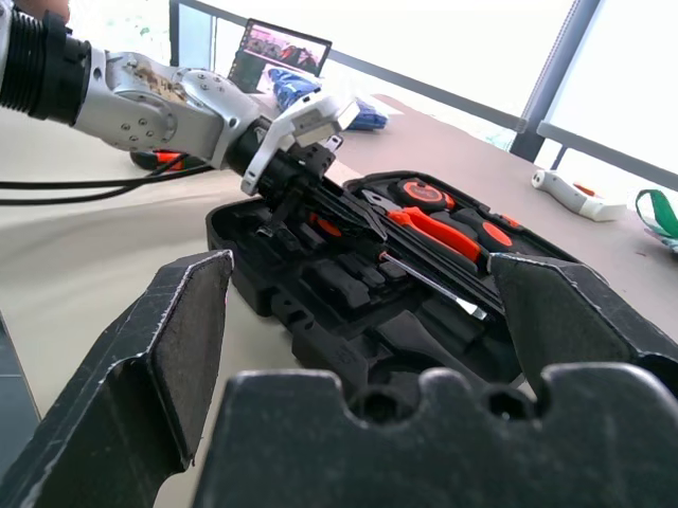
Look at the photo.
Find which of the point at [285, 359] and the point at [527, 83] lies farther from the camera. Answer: the point at [527, 83]
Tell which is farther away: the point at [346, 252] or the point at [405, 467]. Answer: the point at [346, 252]
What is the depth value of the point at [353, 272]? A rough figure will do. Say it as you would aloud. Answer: thirty-one centimetres
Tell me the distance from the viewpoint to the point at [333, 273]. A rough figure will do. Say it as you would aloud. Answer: thirty centimetres
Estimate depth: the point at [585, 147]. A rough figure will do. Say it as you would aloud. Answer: eighty-four centimetres
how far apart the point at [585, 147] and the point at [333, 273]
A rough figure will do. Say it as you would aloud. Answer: seventy-seven centimetres
